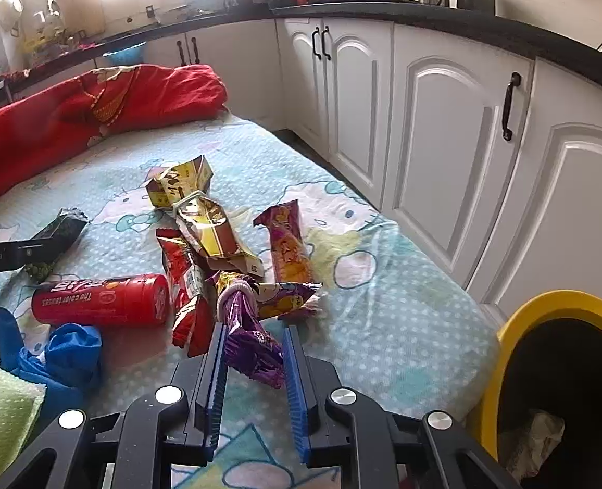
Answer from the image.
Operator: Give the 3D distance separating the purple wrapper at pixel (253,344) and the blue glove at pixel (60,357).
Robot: 102 millimetres
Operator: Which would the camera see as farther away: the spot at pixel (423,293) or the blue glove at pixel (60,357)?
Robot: the spot at pixel (423,293)
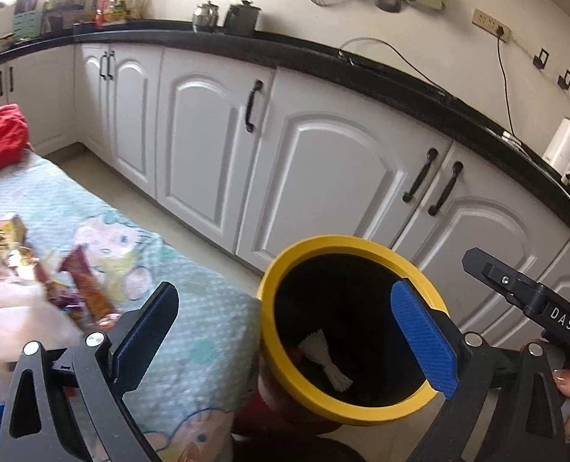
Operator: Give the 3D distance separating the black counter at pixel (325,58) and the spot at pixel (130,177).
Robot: 944 millimetres
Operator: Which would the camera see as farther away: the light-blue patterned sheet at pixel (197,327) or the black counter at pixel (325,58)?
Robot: the black counter
